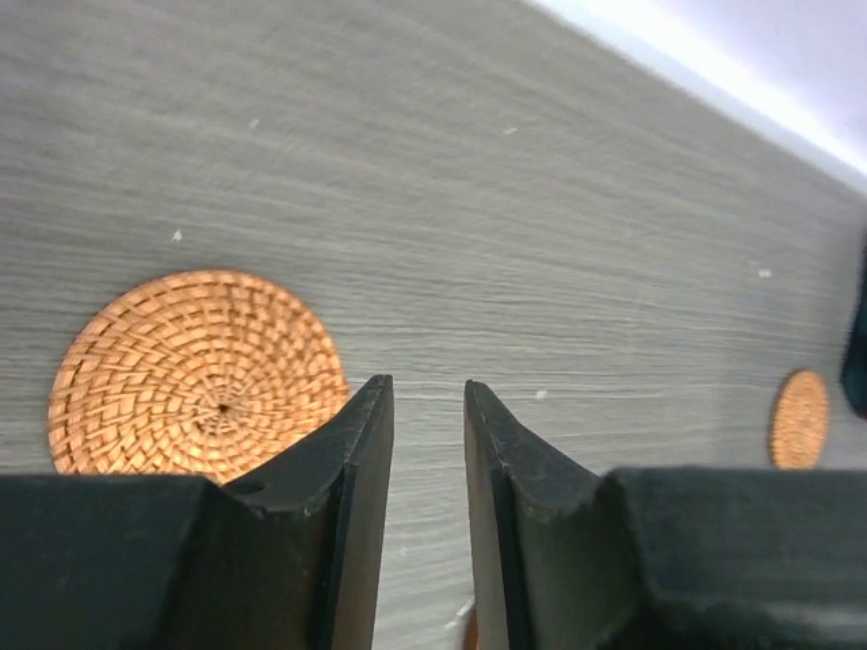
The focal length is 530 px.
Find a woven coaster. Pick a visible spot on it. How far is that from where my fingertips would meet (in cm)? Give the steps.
Where the fingertips would meet: at (426, 387), depth ≈ 14.9 cm
Woven coaster: at (206, 371), depth ≈ 19.9 cm
Forward = object depth − fingertip depth = 19.9 − 14.9 = 5.0 cm
Right of the fingertips ≈ -8.3 cm
Down from the fingertips ≈ 0.0 cm
Straight-line distance = √(forward² + right² + down²) = √(5.0² + (-8.3)² + 0.0²) = 9.7 cm
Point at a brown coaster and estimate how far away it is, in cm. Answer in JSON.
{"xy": [799, 427], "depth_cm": 46.8}
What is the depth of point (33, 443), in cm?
17.5
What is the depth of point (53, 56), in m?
0.17
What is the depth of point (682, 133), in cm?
35.7
